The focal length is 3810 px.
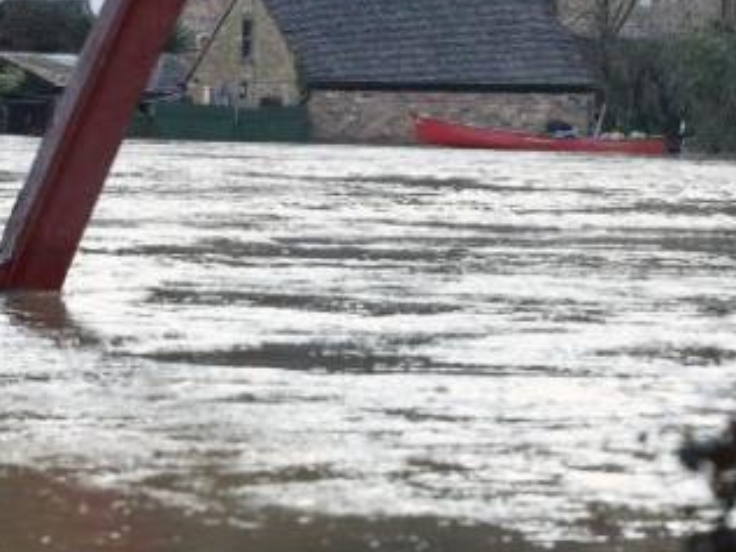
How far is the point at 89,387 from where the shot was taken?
33.4 ft

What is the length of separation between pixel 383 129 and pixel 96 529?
2365 inches

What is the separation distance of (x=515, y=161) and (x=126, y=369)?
113 ft

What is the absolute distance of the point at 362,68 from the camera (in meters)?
67.4

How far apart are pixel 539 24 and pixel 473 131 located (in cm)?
840

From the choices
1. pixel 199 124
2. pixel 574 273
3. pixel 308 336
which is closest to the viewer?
pixel 308 336

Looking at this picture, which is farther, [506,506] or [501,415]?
[501,415]

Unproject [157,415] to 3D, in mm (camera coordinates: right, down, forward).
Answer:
(-517, 343, 9424)

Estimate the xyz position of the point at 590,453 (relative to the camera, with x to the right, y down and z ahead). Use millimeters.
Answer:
(504, 402, 8636)

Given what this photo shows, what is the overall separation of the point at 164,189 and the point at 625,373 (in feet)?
62.3

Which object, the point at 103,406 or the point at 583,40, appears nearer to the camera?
the point at 103,406

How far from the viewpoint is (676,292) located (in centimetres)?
1531

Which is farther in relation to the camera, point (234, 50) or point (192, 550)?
point (234, 50)

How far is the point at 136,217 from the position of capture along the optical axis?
2316 cm

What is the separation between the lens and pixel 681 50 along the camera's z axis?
6320 cm

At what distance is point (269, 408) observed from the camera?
9625mm

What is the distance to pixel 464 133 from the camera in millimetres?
60220

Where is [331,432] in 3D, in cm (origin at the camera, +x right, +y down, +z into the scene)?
(-8, 37, 905)

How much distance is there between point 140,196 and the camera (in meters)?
27.6

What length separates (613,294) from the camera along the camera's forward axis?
15.1 m

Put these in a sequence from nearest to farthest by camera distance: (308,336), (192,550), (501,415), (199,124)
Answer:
(192,550) → (501,415) → (308,336) → (199,124)

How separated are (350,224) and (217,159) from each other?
20.1m

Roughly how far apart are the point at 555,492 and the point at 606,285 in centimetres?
809
